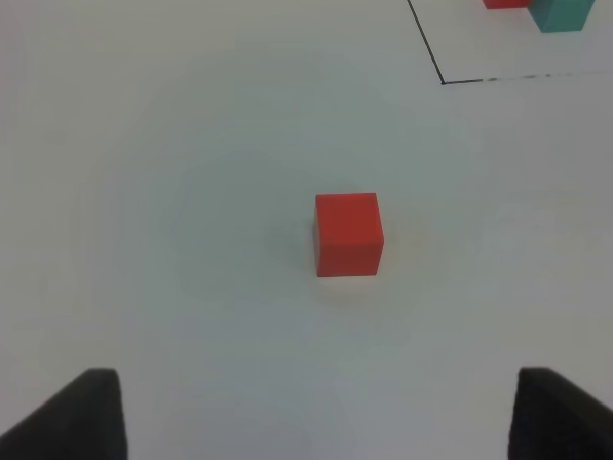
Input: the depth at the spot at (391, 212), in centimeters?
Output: 45.0 centimeters
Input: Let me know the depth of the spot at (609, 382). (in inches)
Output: 14.8 inches
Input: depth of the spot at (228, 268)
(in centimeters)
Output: 41.9 centimeters
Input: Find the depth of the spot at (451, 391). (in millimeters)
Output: 371 millimeters
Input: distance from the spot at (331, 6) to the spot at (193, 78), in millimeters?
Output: 157 millimeters
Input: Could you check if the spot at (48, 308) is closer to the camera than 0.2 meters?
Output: no
